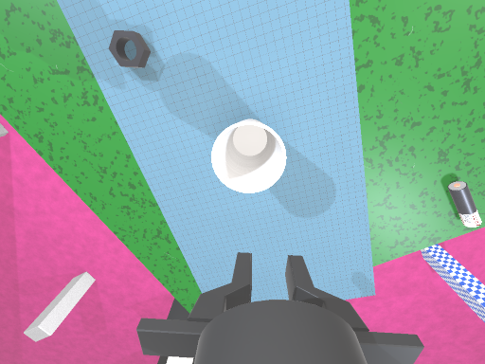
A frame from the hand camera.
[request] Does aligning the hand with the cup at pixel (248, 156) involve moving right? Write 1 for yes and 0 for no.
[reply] 0
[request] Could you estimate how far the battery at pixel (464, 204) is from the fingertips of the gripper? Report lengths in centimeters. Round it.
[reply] roughly 29 centimeters
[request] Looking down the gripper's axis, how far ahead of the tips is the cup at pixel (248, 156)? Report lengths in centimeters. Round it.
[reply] roughly 15 centimeters
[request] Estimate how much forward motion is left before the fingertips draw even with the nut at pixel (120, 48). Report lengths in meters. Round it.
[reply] roughly 0.16 meters
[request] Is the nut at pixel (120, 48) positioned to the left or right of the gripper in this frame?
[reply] left
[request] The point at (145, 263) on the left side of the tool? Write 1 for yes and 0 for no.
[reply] 1
